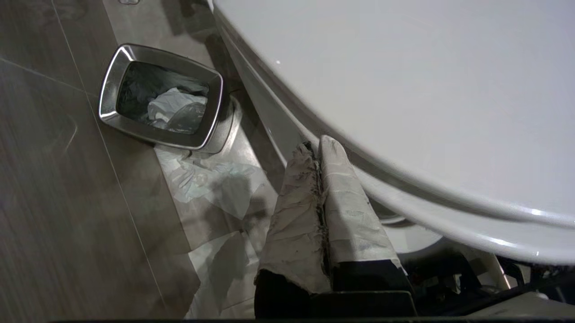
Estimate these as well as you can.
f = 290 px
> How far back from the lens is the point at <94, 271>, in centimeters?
Roughly 41.0 centimeters from the viewpoint.
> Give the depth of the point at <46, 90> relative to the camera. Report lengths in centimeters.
I'd estimate 46.9 centimeters.
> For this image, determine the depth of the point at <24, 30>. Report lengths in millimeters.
475 millimeters or so.
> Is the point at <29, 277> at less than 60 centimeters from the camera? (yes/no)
Yes.
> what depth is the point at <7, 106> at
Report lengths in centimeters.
Maybe 37.5 centimeters.
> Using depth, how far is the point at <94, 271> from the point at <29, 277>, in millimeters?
I'd say 104 millimeters.
